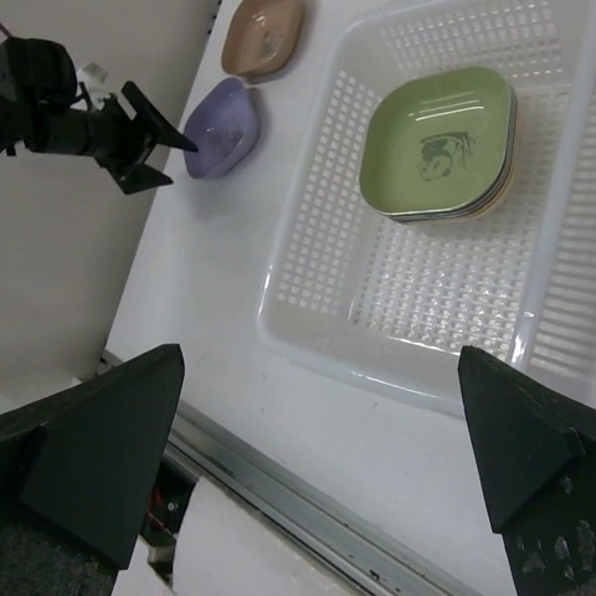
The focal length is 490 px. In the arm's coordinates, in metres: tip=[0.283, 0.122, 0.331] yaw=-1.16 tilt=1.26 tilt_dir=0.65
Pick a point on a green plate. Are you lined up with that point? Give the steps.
Green plate: pixel (438, 133)
Spot straight below the gripper: (567, 415)
Gap right in the image ≈ -0.071 m
Gap up in the image ≈ 0.268 m
Image right, in the arm's axes = (cos(yaw), sin(yaw)) = (cos(-1.16), sin(-1.16)) = (0.399, -0.917)
Image up, in the arm's axes = (-sin(yaw), cos(yaw)) = (0.917, 0.399)
Move = gap right × image right + gap up × image up = -0.071 × (0.399, -0.917) + 0.268 × (0.917, 0.399) = (0.217, 0.172) m
Target = tip + move = (0.283, 0.122) + (0.217, 0.172) = (0.500, 0.294) m
Distance to move = √(0.217² + 0.172²) = 0.277 m
Lined up (within 0.02 m)? 0.277 ≥ 0.02, so no
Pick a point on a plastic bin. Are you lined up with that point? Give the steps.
Plastic bin: pixel (374, 301)
Spot straight below the gripper: (567, 415)
Gap right in the image ≈ -0.176 m
Gap up in the image ≈ 0.127 m
Image right, in the arm's axes = (cos(yaw), sin(yaw)) = (cos(-1.16), sin(-1.16)) = (0.399, -0.917)
Image up, in the arm's axes = (-sin(yaw), cos(yaw)) = (0.917, 0.399)
Move = gap right × image right + gap up × image up = -0.176 × (0.399, -0.917) + 0.127 × (0.917, 0.399) = (0.046, 0.212) m
Target = tip + move = (0.283, 0.122) + (0.046, 0.212) = (0.329, 0.334) m
Distance to move = √(0.046² + 0.212²) = 0.217 m
Lined up (within 0.02 m)? 0.217 ≥ 0.02, so no
